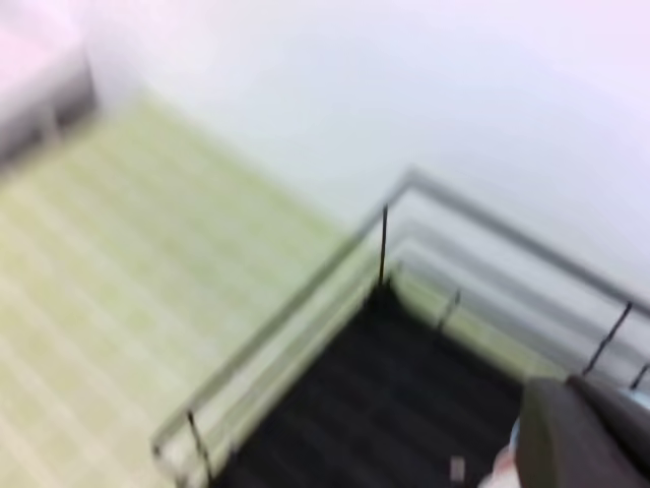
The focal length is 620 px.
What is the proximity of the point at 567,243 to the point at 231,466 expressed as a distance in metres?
0.318

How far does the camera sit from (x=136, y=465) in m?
0.505

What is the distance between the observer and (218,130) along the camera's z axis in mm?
694

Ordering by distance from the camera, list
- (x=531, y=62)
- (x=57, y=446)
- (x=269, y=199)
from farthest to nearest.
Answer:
(x=269, y=199) → (x=57, y=446) → (x=531, y=62)

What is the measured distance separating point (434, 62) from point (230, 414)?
33.1 cm

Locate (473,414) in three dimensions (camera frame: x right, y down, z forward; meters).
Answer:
(0.139, 0.132, 0.540)

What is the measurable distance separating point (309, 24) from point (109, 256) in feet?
1.014

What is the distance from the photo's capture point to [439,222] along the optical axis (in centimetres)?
56.3

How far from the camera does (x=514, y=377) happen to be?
0.563 m

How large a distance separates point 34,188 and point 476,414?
1.732 ft

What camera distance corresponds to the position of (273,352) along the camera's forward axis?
1.889 ft

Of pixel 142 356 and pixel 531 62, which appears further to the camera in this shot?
pixel 142 356

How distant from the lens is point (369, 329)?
1.940ft

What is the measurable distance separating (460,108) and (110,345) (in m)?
0.372

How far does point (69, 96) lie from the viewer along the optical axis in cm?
84.7

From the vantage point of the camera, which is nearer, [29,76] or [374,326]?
[374,326]

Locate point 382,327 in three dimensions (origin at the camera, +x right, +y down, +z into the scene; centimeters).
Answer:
(6.6, 6.3, 59.3)

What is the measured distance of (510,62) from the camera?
42.2 centimetres

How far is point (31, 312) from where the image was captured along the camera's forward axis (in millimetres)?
595

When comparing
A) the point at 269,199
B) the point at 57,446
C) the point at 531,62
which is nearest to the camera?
the point at 531,62

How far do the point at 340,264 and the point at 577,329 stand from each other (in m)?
0.234

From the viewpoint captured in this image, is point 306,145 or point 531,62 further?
point 306,145

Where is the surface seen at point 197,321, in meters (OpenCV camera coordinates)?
(-0.112, 0.057, 0.592)
